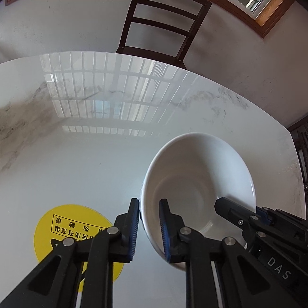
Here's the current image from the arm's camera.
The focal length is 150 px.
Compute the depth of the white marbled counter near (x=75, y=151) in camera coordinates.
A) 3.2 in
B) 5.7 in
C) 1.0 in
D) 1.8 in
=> B) 5.7 in
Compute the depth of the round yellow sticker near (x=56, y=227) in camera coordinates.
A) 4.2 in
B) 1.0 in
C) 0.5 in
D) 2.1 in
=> A) 4.2 in
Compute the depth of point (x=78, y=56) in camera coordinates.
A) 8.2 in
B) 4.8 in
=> A) 8.2 in
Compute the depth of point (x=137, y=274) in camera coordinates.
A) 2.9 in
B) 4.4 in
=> B) 4.4 in
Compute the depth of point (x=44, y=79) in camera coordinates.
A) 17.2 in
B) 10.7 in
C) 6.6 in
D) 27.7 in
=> C) 6.6 in
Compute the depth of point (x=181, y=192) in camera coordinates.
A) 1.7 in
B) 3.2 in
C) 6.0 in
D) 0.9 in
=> C) 6.0 in
